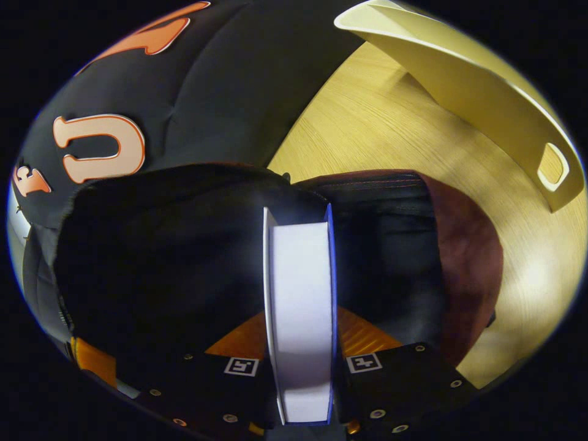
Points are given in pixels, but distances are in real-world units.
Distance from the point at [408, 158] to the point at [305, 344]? Around 27.8 cm
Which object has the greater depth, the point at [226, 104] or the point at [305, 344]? The point at [226, 104]
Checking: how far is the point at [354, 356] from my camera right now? Around 6.8 cm
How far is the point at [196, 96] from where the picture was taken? Around 32.7 cm
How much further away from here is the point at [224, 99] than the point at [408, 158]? Around 13.5 cm
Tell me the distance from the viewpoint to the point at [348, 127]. Around 33.9 cm
